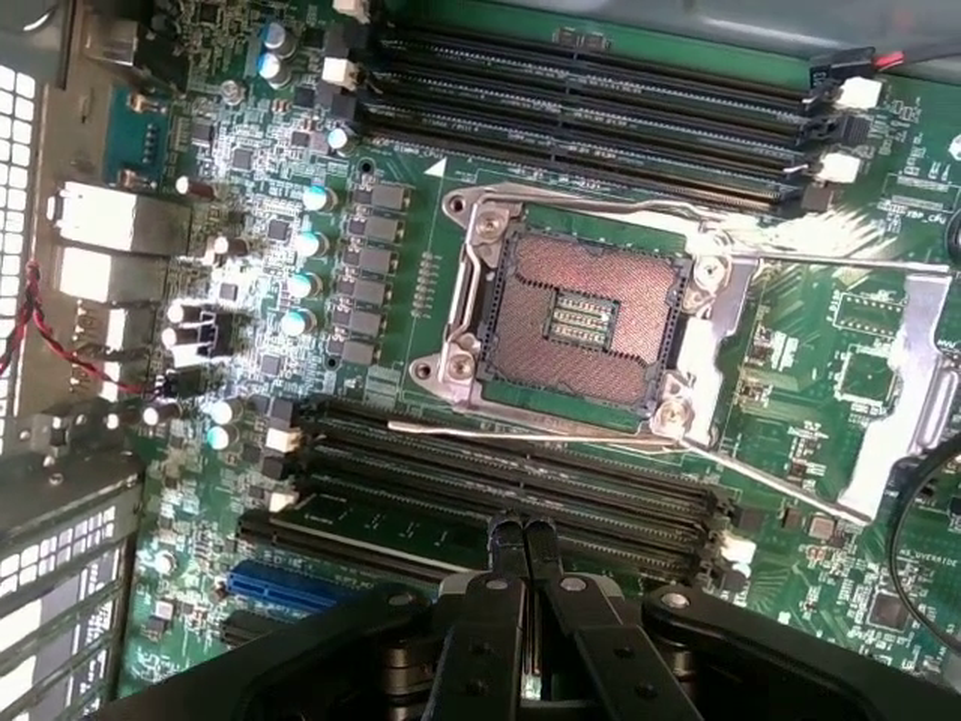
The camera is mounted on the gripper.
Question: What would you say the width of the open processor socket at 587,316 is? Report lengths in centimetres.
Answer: My estimate is 6.1 centimetres.

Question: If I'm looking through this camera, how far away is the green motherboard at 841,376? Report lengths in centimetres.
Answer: Depth: 18.5 centimetres.

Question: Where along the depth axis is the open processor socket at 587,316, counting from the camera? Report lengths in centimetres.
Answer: The depth is 19.0 centimetres.

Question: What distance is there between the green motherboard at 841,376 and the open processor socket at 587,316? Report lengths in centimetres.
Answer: Straight line: 8.2 centimetres.

